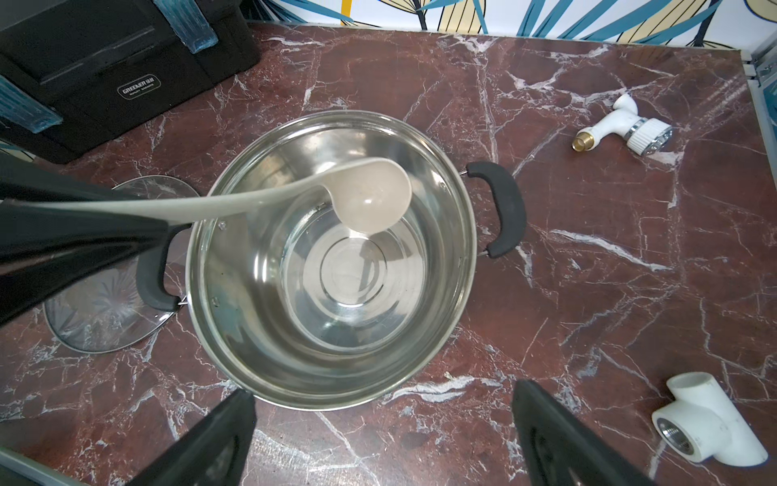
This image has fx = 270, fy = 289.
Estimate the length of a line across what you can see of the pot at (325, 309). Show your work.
Actual size ≈ 25.9 cm
Edge pixels: (213, 186), (450, 333)
Apparent size = √((450 - 213)² + (333 - 186)²) = 279 px
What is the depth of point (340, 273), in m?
0.353
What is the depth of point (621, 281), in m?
0.315
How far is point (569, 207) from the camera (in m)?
0.351
